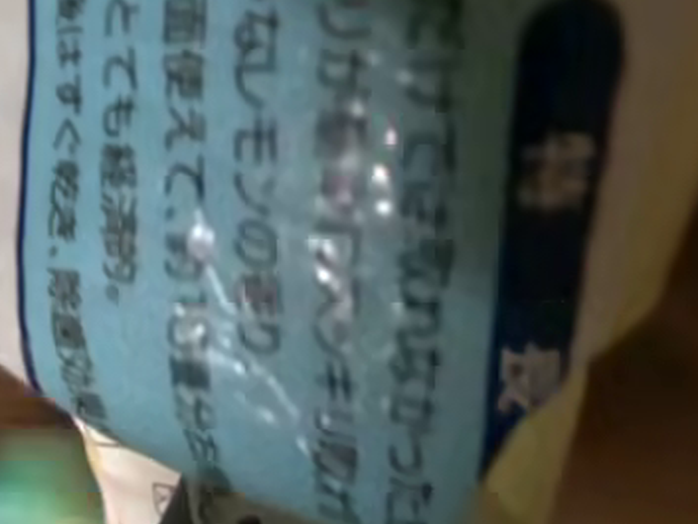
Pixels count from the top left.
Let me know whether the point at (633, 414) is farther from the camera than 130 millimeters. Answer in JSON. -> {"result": true}
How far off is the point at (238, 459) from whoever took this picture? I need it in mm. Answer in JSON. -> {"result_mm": 65}
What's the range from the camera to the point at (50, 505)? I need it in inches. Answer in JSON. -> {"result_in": 7.6}
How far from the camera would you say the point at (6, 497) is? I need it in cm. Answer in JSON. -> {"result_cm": 19.7}
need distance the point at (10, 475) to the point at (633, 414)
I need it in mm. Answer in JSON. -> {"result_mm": 196}
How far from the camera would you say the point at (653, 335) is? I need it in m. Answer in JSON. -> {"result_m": 0.201}
